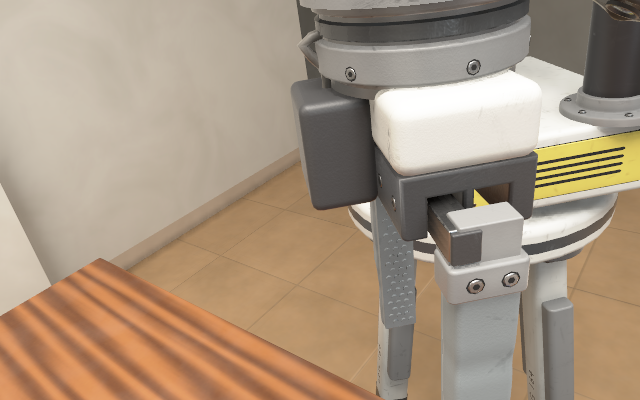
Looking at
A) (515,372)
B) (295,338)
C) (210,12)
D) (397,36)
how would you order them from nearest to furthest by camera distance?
(397,36), (515,372), (295,338), (210,12)

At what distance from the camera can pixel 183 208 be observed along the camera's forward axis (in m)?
2.365

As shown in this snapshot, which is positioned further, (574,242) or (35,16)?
(35,16)

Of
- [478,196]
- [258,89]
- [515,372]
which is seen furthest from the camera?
[258,89]

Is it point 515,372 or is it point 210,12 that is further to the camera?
point 210,12

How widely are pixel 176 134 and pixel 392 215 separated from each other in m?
2.240

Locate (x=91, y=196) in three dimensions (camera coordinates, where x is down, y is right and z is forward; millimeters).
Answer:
(-14, -934, 1983)

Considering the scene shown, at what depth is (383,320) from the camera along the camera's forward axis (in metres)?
0.260

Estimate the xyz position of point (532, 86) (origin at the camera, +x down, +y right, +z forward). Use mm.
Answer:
(-28, 53, 121)

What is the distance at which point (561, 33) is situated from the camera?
349.4 cm

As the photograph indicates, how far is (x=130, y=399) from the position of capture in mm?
521

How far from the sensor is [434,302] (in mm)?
1727

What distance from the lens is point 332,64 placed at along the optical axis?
13.7cm

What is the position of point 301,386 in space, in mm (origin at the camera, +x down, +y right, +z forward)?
(194, -19, 505)

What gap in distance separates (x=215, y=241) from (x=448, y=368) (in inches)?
87.34

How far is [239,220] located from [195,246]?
269mm

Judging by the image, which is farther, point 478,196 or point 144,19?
point 144,19

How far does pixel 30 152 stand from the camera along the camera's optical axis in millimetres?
1767

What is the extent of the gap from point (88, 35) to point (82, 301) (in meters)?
1.497

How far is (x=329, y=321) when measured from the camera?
1714mm

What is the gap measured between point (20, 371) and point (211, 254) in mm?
1626

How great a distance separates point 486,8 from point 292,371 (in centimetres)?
47.2

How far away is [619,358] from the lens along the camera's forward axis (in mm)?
1414
